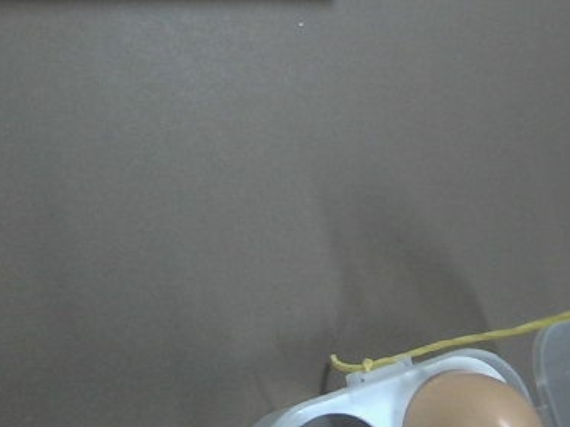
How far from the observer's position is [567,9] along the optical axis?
1.168ft

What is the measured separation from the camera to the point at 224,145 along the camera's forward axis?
0.273 metres

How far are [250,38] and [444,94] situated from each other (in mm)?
92

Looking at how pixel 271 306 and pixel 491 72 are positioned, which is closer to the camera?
pixel 271 306

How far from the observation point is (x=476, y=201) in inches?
11.94

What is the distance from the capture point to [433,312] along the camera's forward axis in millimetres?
281

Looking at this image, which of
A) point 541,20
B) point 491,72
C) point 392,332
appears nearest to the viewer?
point 392,332

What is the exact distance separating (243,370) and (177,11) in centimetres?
14.2

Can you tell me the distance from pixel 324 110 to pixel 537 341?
0.128m

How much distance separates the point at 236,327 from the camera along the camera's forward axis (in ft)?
0.837

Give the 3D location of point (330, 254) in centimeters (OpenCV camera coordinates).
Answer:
(1.8, 1.6, 27.4)

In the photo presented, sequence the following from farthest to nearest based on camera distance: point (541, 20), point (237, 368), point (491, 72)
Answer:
point (541, 20), point (491, 72), point (237, 368)

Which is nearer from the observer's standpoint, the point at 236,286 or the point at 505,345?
the point at 236,286

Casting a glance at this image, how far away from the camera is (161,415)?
0.784 ft

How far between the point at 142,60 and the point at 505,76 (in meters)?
0.169

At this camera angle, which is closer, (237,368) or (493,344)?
(237,368)

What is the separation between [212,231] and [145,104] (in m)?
0.054

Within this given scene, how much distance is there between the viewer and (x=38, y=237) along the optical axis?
9.57 inches

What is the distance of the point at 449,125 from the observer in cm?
31.1

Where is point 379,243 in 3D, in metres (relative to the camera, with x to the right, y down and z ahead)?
(0.038, 0.012, 0.282)

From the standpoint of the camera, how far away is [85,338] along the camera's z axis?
0.783 feet

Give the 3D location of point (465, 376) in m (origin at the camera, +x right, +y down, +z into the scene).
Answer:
(0.060, 0.054, 0.231)

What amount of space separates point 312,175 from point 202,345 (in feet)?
0.259
